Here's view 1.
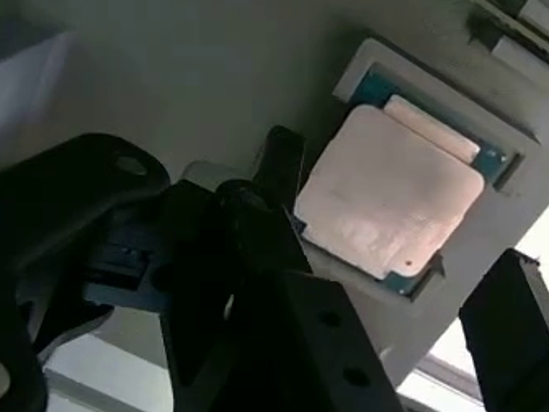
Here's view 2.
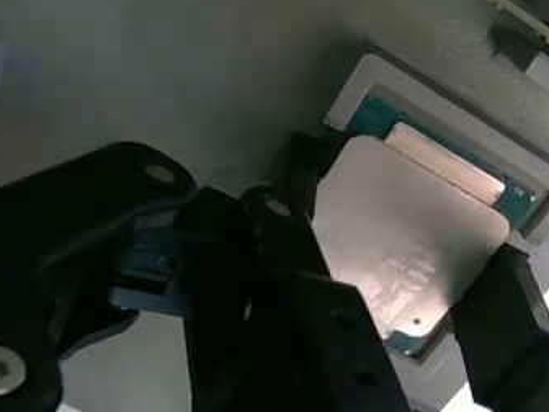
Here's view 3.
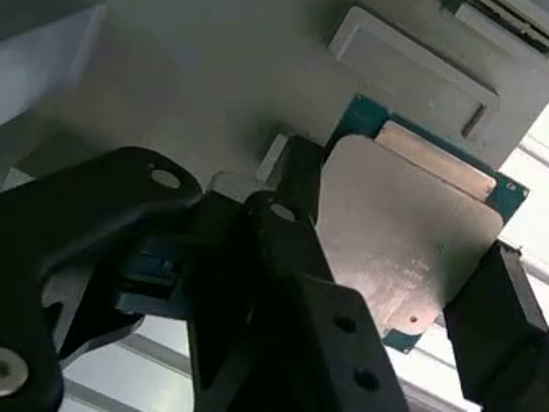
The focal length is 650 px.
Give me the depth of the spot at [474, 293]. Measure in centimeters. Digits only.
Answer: 14.0
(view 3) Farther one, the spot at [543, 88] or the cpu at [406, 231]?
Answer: spot at [543, 88]
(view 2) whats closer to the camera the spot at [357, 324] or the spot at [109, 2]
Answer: spot at [357, 324]
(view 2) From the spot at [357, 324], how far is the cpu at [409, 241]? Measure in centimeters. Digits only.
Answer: 6.1
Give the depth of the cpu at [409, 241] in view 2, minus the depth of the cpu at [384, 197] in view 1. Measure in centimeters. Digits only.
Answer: -3.4
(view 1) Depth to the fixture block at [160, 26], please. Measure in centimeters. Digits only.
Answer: 18.1
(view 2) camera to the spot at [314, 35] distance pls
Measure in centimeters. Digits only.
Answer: 14.2
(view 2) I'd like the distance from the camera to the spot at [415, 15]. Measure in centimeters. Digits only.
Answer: 13.8
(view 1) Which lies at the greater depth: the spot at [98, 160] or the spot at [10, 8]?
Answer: spot at [10, 8]
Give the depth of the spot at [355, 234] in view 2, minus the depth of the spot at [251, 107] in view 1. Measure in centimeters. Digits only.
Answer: -4.3
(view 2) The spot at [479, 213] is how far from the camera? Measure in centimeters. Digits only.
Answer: 13.9
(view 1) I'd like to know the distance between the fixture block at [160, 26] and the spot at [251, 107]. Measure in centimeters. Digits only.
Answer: 3.1
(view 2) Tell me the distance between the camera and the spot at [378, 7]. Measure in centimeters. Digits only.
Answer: 13.8
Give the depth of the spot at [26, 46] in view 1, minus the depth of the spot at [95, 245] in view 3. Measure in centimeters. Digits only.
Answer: 7.6
